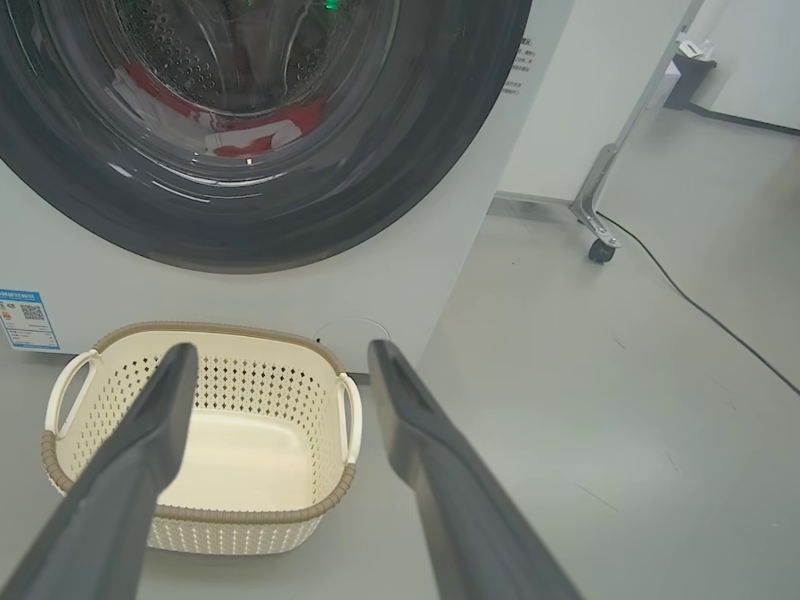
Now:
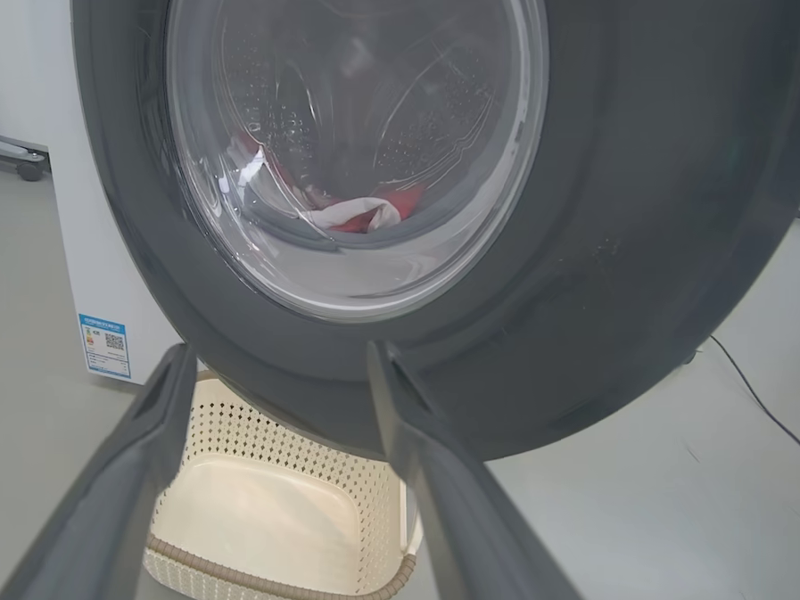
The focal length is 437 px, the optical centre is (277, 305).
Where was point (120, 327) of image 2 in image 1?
[35, 295]
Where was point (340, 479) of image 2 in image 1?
[286, 412]
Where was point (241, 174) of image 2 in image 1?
[135, 110]
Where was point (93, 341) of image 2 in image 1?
[9, 315]
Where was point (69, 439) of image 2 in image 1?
[1, 419]
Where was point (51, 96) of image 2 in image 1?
out of view
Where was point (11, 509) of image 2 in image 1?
out of view
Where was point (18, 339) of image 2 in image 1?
out of view
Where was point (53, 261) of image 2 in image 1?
out of view
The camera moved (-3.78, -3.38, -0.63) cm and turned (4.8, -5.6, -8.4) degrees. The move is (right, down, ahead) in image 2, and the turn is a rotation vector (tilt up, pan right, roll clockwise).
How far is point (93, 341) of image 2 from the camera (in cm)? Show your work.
Same point in image 1: (9, 315)
Lens distortion: small
Corrected for the turn = (9, 315) rotated by (-4.8, 5.6, 8.4) degrees = (63, 316)
Shift in x = 63 − 93 = -30 px
Pixels from centre = 63 − 277 = -214 px
Depth = (focal length × move right − pixels from centre × move ahead) / shift = (437 × (-3.78) − (-214) × (-0.63)) / (-30) = (-1651.86 − 134.82) / (-30) = -1786.68 / (-30) = 59.6 cm
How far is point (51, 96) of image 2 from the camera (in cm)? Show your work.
Same point in image 1: out of view, so can't triangulate
Depth ≈ 40.2 cm
